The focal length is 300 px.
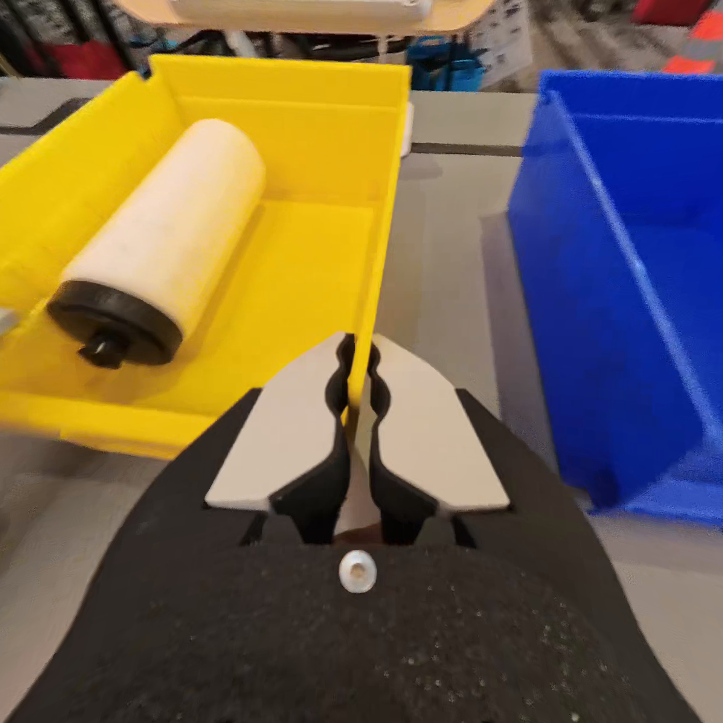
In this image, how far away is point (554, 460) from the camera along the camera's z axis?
0.609 ft

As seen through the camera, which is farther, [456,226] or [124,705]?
[456,226]

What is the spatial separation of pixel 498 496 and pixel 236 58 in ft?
1.11

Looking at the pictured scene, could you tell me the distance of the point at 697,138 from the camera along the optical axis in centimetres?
24.7

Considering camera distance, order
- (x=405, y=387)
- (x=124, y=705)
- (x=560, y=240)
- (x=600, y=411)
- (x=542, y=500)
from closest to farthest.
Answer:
1. (x=124, y=705)
2. (x=542, y=500)
3. (x=405, y=387)
4. (x=600, y=411)
5. (x=560, y=240)

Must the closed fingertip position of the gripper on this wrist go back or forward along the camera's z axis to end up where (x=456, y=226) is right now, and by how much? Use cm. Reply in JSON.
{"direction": "forward", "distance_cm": 15.4}

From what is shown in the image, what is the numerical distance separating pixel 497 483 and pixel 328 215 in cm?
29.8

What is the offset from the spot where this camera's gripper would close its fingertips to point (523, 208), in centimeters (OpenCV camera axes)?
(13.7, -11.9, 11.3)

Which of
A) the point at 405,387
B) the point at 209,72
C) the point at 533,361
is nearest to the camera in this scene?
the point at 405,387

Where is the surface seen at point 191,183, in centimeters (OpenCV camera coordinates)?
(-11.9, -12.5, 21.3)

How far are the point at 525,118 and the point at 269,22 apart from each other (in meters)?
0.34

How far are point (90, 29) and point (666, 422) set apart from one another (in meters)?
3.93

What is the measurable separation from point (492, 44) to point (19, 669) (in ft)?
8.31

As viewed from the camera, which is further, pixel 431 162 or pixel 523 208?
pixel 431 162

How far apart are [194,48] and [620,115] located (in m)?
3.35

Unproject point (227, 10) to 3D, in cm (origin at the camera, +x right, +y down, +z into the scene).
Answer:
(-11.0, -28.7, 24.8)

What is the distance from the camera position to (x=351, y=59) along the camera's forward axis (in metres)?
1.25

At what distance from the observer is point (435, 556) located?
51mm

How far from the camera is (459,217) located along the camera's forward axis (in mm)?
304

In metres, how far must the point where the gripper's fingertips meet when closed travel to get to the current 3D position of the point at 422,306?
0.12

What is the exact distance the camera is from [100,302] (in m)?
0.16

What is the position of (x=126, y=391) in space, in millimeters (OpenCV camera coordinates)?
(-160, 20, 206)

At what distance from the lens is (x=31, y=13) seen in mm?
2214

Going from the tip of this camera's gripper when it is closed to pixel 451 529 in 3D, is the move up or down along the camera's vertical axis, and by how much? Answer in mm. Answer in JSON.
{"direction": "down", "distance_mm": 43}

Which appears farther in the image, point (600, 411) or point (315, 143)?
point (315, 143)

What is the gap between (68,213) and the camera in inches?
7.42

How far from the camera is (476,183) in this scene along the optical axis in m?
0.33
